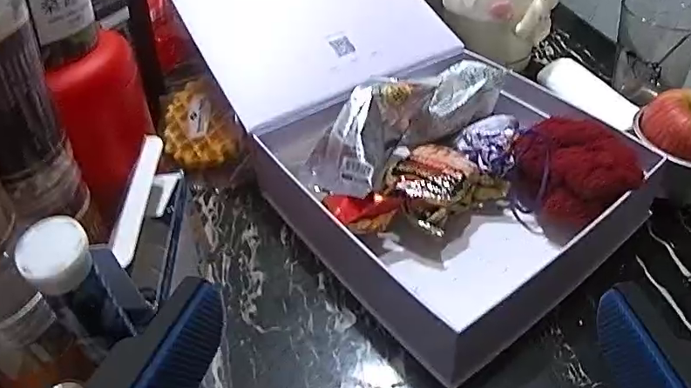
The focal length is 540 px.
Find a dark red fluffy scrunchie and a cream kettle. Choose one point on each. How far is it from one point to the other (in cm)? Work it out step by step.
Dark red fluffy scrunchie: at (573, 163), depth ≈ 35.2 cm
Cream kettle: at (491, 2), depth ≈ 50.1 cm
Gap in the image plane ≈ 15.1 cm
Depth gap = 50.1 - 35.2 = 14.9 cm
Total distance = sqrt(gap in the image plane^2 + depth gap^2) = sqrt(15.1^2 + 14.9^2) = 21.2 cm
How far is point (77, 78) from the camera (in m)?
0.284
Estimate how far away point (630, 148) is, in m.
0.367
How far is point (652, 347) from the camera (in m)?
0.086
